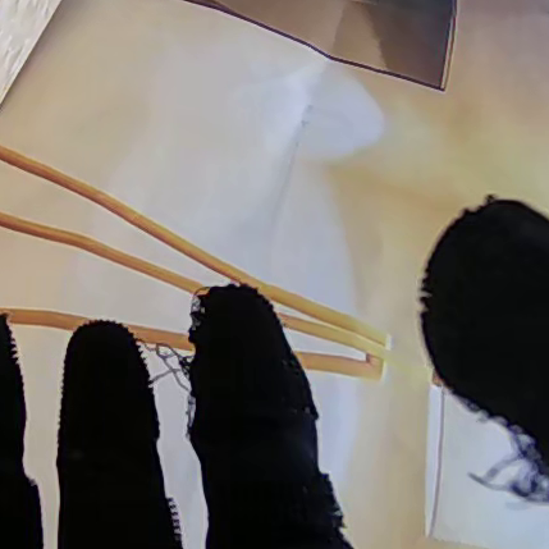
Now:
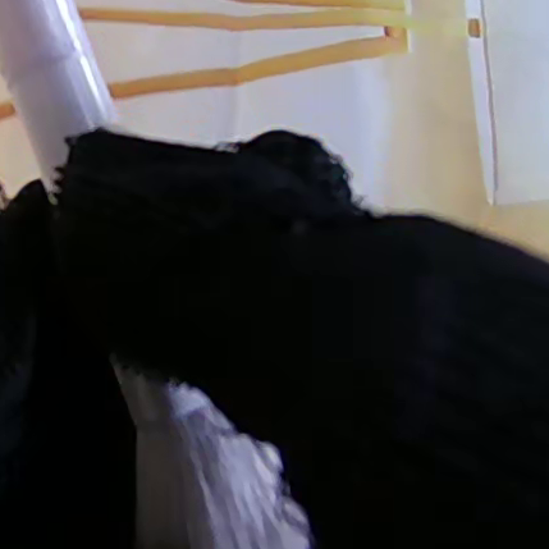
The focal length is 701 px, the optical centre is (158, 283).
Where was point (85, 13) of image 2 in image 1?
[126, 260]
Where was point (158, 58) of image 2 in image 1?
[176, 316]
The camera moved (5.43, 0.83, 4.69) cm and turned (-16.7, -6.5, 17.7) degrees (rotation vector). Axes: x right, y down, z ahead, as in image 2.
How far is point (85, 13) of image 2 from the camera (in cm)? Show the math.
In image 1: (126, 260)
Lens distortion: small
With the camera's turn undone = (126, 260) rotated by (16.7, 6.5, -17.7) degrees = (167, 50)
Disparity in x = 167 - 85 = 82 px
Pixels from centre = 167 - 158 = 9 px
Depth = (focal length * move right - pixels from centre * move ahead) / disparity = (701 * 5.43 - 9 * 4.69) / 82 = (3806.43 - 42.21) / 82 = 3764.22 / 82 = 45.9 cm
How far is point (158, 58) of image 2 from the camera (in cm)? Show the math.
In image 1: (176, 316)
Lens distortion: small
With the camera's turn undone = (176, 316) rotated by (16.7, 6.5, -17.7) degrees = (234, 90)
Disparity in x = 234 - 158 = 76 px
Pixels from centre = 234 - 158 = 76 px
Depth = (focal length * move right - pixels from centre * move ahead) / disparity = (701 * 5.43 - 76 * 4.69) / 76 = (3806.43 - 356.44) / 76 = 3449.99 / 76 = 45.4 cm
